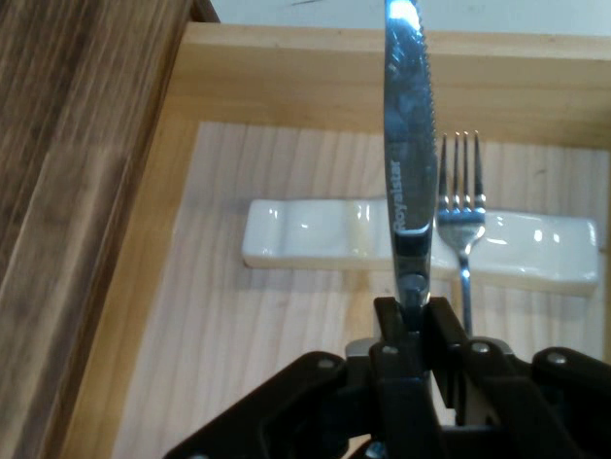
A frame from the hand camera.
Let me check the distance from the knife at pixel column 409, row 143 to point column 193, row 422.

about 28.2 centimetres

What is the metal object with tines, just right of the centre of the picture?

It is a fork.

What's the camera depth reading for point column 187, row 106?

about 42.9 centimetres

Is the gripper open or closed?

The gripper is closed on the knife it is holding.

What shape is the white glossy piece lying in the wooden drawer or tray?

A long, narrow bar with rounded corners.

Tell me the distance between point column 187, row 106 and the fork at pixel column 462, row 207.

about 20.8 centimetres

